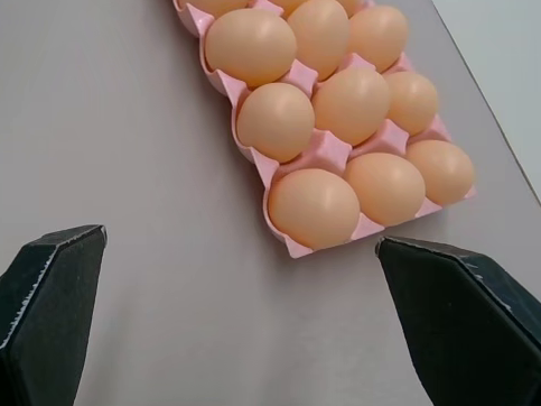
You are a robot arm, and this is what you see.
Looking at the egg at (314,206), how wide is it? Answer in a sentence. In reality, the egg at (314,206) is 1.6 inches wide.
